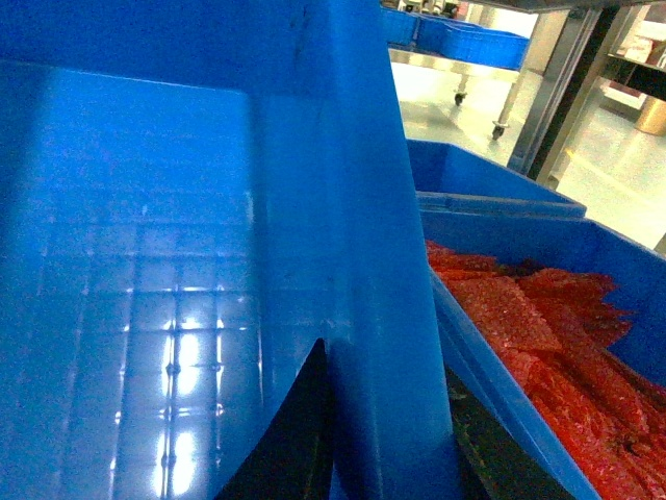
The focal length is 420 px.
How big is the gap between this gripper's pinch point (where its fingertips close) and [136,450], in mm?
149

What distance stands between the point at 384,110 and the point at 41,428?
7.96 inches

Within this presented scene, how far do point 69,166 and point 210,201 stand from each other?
0.082m

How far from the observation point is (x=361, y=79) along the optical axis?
9.8 centimetres

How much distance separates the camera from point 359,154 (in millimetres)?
89

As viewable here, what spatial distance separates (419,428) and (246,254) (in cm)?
19.0

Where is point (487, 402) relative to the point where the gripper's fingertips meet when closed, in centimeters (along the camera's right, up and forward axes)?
(8.4, -6.7, 16.6)

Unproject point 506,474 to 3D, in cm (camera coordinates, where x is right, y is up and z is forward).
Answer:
(2.5, -3.3, 6.4)

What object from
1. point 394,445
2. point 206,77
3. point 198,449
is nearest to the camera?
point 394,445

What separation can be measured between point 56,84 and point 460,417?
299 mm

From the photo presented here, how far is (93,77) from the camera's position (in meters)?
0.262

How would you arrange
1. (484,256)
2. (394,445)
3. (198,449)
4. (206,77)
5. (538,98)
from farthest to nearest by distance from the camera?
(538,98) → (484,256) → (206,77) → (198,449) → (394,445)

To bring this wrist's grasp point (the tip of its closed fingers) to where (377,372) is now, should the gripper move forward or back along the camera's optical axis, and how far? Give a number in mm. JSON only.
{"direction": "back", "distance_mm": 28}

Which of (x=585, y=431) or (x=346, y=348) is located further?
(x=585, y=431)

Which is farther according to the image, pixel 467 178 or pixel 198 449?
pixel 467 178

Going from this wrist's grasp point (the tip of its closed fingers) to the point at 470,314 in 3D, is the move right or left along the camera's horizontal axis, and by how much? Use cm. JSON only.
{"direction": "right", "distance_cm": 13.3}

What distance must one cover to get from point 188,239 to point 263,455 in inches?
7.67

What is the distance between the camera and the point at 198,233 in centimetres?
24.5

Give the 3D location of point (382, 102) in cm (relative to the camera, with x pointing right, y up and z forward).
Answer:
(0.9, 3.6, 9.5)

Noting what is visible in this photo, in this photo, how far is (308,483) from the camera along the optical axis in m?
0.066

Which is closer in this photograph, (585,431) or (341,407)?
(341,407)

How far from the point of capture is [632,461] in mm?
317

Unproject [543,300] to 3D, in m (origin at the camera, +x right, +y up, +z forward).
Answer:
(0.251, -0.049, 0.519)

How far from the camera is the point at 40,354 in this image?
0.653 feet

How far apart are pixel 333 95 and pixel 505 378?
0.232m

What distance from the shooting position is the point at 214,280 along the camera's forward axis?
235mm

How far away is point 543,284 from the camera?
1.743ft
